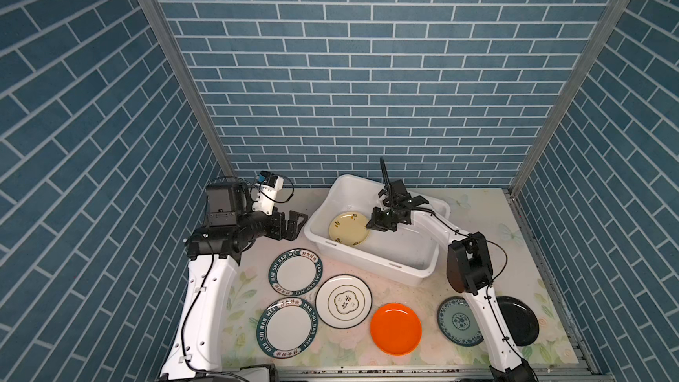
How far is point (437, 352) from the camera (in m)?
0.829
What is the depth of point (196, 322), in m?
0.414
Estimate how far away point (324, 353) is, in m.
0.823
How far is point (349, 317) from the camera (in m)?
0.877
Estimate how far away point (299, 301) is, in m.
0.904
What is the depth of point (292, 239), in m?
0.655
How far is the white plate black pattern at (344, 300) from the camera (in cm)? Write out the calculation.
True size ≈ 17.6 cm
Endpoints: (324, 321), (364, 280)
Size in pixels = √((364 - 324)² + (321 - 280)²) = 57 px
Focal length ≈ 290 px
Depth = focal length · true size / size in pixels = 290 · 17.6 / 57 = 89.5 cm
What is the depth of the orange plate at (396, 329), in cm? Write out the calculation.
True size ≈ 15.3 cm
Endpoints: (370, 329), (421, 329)
Size in pixels = 421 - 370 = 51 px
Depth = focal length · true size / size in pixels = 290 · 15.3 / 51 = 87.0 cm
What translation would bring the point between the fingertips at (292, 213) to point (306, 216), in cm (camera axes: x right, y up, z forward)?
4.2, -0.7, -3.4
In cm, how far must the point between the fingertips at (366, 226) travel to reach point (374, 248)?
8.4
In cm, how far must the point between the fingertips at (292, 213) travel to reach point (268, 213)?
10.5
